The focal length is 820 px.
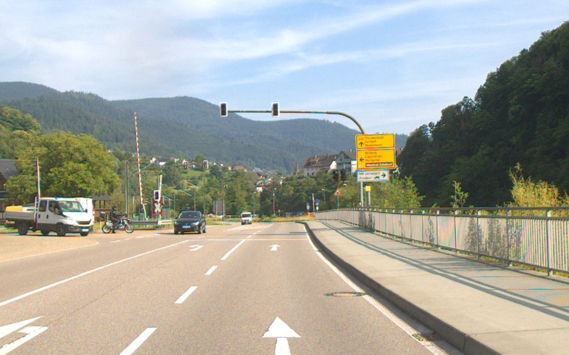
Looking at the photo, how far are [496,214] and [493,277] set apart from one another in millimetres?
4916

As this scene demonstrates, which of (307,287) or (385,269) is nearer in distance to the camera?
(307,287)

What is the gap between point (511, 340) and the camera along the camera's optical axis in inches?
337

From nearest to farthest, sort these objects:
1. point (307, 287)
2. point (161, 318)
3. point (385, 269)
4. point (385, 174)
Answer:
point (161, 318)
point (307, 287)
point (385, 269)
point (385, 174)

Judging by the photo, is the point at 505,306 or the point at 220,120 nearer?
the point at 505,306

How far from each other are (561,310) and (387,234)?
84.0ft

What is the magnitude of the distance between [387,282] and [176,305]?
173 inches

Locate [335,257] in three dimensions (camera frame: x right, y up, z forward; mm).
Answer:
(1581, -2352, 25181)

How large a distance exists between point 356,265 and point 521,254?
17.0ft

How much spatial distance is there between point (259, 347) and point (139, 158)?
57.8 meters

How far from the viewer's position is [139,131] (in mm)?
66015

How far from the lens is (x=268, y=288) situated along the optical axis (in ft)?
54.7

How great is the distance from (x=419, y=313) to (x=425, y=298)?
126cm

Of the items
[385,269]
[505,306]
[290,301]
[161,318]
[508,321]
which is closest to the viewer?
[508,321]

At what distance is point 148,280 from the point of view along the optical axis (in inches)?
732

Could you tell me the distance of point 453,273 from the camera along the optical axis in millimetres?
16539

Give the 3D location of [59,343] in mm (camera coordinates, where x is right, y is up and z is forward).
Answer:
(-2624, -1851, 9560)

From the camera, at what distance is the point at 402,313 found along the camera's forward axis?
491 inches

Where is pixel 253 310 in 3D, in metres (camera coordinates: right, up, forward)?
(-0.48, -2.00, 12.85)

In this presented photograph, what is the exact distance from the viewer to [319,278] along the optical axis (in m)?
19.3

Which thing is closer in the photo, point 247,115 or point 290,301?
point 290,301

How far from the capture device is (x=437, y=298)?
1252 centimetres

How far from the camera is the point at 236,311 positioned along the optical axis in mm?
12836
